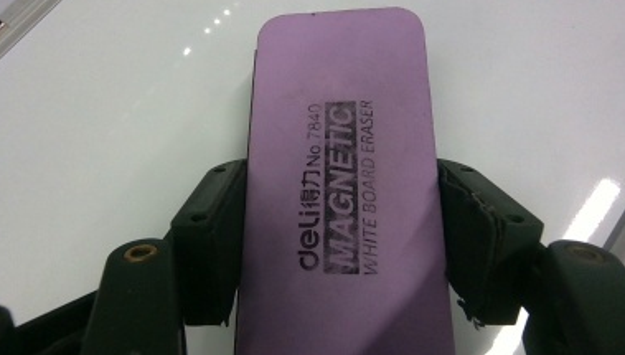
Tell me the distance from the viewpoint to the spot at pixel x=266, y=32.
Roughly 3.9 inches.
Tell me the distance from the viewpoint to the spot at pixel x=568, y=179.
Roughly 4.6 inches.
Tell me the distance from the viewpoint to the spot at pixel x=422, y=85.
Roughly 3.6 inches.
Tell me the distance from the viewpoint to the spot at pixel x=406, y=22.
Roughly 3.8 inches.
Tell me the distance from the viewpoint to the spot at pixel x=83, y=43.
Roughly 6.1 inches.
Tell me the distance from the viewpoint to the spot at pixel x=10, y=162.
Roughly 5.6 inches.
